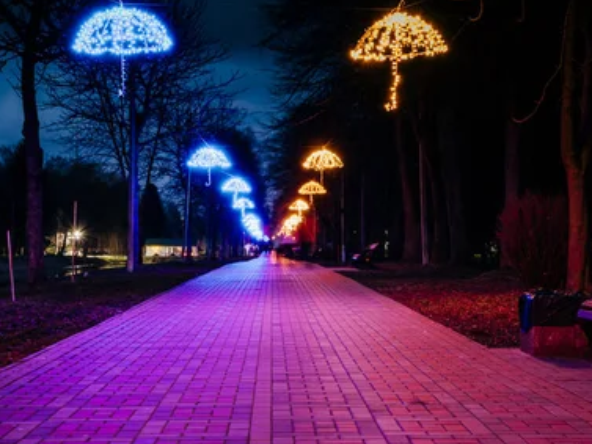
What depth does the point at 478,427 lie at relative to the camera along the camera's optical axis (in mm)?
5986

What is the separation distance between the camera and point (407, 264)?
125 ft

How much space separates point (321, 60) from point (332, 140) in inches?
412

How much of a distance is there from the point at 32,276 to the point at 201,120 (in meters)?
23.3

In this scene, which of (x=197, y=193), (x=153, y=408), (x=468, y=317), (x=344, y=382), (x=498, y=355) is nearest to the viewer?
(x=153, y=408)

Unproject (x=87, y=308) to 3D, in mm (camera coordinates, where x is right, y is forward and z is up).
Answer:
(-4505, 16067, -1861)

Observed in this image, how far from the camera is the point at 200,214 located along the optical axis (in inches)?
2530

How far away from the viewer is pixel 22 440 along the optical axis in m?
5.49

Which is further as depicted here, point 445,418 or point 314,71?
point 314,71

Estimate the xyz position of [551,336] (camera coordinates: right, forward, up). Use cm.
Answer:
(315, 942, -142)

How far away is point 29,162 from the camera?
72.4 ft

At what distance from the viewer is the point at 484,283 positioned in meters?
20.5

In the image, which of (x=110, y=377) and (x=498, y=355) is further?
(x=498, y=355)

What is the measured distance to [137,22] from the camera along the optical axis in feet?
56.4

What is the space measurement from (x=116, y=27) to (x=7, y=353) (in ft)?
31.9

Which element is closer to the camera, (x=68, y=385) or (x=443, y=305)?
(x=68, y=385)

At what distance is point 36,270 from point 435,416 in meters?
18.0

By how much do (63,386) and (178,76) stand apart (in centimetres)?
3039

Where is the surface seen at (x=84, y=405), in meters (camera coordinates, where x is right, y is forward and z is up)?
(-1.90, 6.64, -1.64)

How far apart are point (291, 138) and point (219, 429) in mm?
42938

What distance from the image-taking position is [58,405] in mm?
6627

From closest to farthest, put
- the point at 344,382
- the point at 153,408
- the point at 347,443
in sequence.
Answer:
the point at 347,443 < the point at 153,408 < the point at 344,382

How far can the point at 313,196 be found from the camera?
59.5 metres
